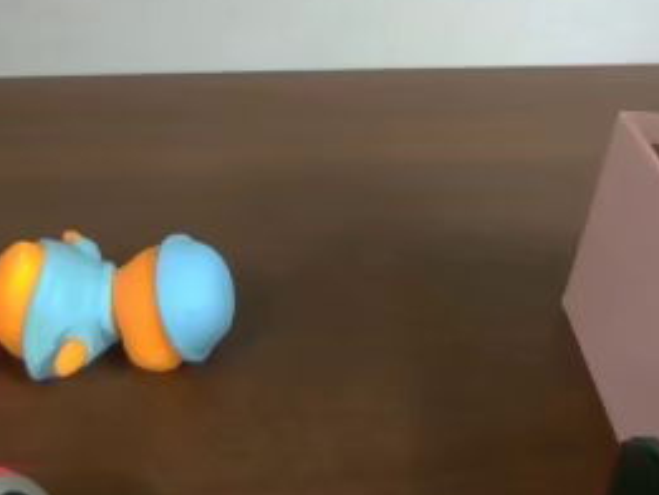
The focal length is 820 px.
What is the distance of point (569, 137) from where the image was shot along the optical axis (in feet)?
1.871

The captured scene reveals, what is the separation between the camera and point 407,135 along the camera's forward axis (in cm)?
55.2

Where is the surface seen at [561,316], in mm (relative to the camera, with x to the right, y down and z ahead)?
(108, 32, 407)

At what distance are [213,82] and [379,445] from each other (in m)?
0.357

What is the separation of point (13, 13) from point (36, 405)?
34.9 cm

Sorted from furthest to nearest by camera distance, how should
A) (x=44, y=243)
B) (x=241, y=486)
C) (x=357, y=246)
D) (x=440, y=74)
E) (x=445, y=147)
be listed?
(x=440, y=74), (x=445, y=147), (x=357, y=246), (x=44, y=243), (x=241, y=486)

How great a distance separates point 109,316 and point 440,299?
0.162 m

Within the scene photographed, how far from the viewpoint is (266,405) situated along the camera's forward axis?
34.0 centimetres

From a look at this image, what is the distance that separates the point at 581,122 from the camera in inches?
23.27

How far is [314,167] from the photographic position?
0.506m

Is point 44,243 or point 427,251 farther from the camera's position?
point 427,251

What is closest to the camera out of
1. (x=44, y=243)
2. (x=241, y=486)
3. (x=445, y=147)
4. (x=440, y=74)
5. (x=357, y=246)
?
(x=241, y=486)

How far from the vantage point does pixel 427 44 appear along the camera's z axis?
0.645 m

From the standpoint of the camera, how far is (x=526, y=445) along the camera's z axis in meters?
0.338

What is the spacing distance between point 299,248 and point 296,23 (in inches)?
9.68

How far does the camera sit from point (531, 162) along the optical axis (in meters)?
0.535

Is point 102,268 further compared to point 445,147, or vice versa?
point 445,147

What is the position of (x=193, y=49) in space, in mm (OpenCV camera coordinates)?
(-103, -150, 606)

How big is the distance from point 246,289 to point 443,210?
0.136m

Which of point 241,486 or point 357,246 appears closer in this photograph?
point 241,486

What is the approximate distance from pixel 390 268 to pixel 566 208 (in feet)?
0.416

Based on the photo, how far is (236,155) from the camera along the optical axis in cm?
51.4

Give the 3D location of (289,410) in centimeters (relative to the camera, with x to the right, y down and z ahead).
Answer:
(-1.7, 6.6, 34.0)
